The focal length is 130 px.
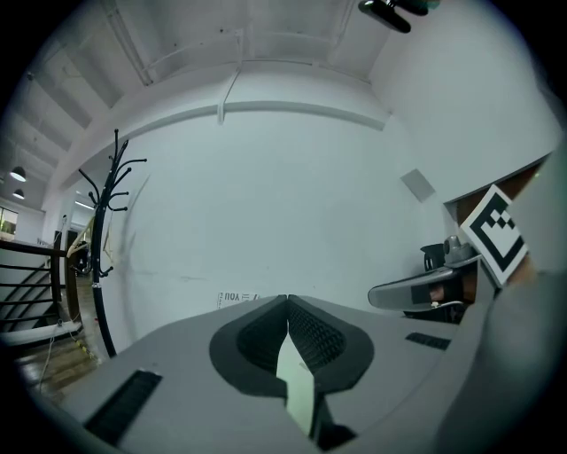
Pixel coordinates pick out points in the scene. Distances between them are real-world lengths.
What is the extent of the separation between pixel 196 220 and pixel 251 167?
389mm

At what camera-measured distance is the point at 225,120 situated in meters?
0.73

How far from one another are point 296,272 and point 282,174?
1.606 ft

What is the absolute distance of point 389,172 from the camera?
751 millimetres

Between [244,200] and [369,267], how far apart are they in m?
0.70

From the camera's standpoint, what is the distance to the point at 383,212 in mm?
677

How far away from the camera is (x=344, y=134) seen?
0.78 metres

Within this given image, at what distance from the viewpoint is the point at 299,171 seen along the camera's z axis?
2.229ft

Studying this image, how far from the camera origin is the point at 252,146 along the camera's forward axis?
0.69 meters

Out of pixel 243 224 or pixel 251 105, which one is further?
pixel 251 105

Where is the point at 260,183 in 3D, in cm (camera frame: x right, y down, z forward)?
(-13.0, -22.0, 64.5)

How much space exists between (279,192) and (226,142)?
47.7 cm

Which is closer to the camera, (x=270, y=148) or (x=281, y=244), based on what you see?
(x=281, y=244)

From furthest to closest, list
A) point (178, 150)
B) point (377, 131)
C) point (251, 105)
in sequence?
point (377, 131)
point (251, 105)
point (178, 150)

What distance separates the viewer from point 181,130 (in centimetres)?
69.5

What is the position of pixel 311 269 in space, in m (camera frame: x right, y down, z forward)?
(0.113, 0.184, 0.580)

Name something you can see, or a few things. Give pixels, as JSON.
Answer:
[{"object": "black coat stand", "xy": [97, 239]}]

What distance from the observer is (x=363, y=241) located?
628 mm
